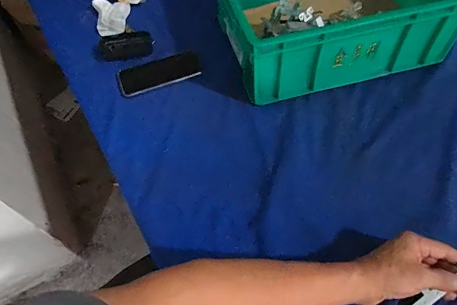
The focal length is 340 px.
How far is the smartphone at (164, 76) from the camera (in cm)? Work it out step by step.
Edges: (118, 85), (199, 61)
Physical size across the view ≈ 17.1 cm
Size in the image = √((199 − 118)² + (85 − 61)²) = 84 px
Distance from the camera = focal length × physical size ÷ size in the image = 340 × 17.1 ÷ 84 = 69.2 cm
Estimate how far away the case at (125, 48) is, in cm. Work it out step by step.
Edges: (97, 50), (153, 41)
Physical size across the view ≈ 12.1 cm
Size in the image = √((153 − 97)² + (50 − 41)²) = 57 px
Distance from the camera = focal length × physical size ÷ size in the image = 340 × 12.1 ÷ 57 = 72.2 cm
